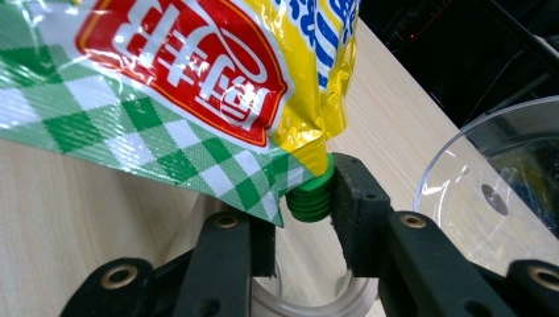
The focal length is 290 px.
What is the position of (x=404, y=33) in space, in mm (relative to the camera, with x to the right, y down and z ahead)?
(794, -789, 1809)

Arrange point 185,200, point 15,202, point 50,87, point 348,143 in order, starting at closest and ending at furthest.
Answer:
point 50,87 → point 15,202 → point 185,200 → point 348,143

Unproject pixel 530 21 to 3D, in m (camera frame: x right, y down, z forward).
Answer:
(1.145, -0.620, 1.299)

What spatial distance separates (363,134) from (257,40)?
0.298 metres

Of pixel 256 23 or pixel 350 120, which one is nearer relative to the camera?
pixel 256 23

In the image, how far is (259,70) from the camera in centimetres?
6.7

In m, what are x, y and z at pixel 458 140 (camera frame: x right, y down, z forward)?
(0.076, -0.007, 0.121)

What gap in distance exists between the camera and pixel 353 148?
318 millimetres

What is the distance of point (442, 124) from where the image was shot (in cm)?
47.4

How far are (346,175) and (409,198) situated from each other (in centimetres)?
26.0

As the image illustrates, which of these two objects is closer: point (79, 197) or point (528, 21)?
point (79, 197)

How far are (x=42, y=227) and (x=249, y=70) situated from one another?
155mm

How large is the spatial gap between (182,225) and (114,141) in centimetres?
14.6

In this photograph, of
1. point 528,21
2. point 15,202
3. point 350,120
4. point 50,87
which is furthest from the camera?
point 528,21

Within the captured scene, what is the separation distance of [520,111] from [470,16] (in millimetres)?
1830

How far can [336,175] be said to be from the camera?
93mm

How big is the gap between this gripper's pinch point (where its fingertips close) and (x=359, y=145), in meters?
0.230

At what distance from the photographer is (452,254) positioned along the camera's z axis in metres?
0.062

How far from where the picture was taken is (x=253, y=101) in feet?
0.225

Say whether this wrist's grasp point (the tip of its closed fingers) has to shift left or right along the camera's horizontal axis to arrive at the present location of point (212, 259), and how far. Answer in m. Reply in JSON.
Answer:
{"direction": "left", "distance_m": 0.023}

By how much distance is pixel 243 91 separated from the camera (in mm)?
66

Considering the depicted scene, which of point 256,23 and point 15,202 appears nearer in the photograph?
point 256,23

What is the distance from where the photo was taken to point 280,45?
68 mm

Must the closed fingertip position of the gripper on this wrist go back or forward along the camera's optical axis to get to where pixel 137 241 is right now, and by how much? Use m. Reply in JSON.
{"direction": "forward", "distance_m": 0.055}

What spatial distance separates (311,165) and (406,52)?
203.0 cm

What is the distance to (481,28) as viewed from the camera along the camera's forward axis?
56.82 inches

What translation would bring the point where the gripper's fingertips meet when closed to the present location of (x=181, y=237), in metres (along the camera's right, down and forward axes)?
(-0.070, 0.043, 0.067)
